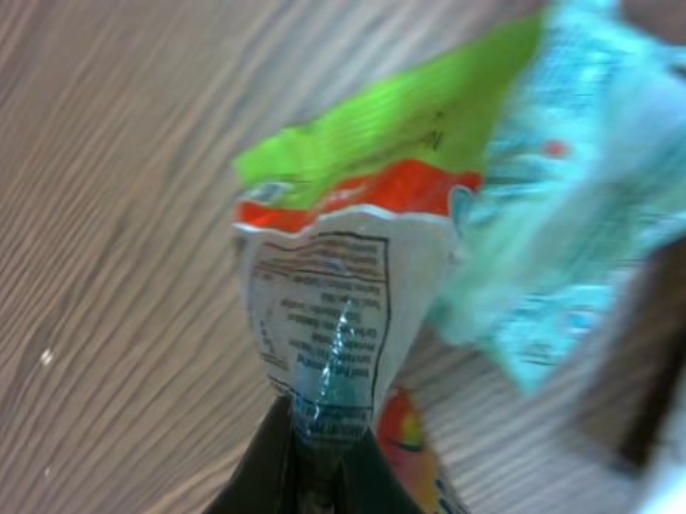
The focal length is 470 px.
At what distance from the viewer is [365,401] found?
0.08 meters

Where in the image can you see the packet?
[340, 202]

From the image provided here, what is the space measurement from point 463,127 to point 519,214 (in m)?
0.04

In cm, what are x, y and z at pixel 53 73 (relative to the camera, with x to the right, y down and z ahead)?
(-13.2, -8.4, 20.2)

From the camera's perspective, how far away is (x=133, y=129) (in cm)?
20.1

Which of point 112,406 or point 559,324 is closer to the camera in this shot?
point 559,324

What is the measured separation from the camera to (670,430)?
16.5 centimetres

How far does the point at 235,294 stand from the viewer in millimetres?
214

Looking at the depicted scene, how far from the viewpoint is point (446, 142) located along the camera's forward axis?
0.17m

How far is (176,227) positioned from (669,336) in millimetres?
205

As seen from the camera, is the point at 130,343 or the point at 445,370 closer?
the point at 445,370

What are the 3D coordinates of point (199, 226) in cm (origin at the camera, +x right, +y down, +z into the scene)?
(-6.6, -1.4, 20.8)

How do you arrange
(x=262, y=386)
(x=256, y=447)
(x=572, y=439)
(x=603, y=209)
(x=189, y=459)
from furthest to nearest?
(x=189, y=459), (x=262, y=386), (x=572, y=439), (x=603, y=209), (x=256, y=447)

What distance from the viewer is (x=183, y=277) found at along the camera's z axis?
0.22m

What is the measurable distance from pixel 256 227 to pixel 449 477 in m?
0.14

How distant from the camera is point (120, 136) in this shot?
0.20 meters

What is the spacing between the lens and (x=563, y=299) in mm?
177

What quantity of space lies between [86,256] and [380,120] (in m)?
0.16
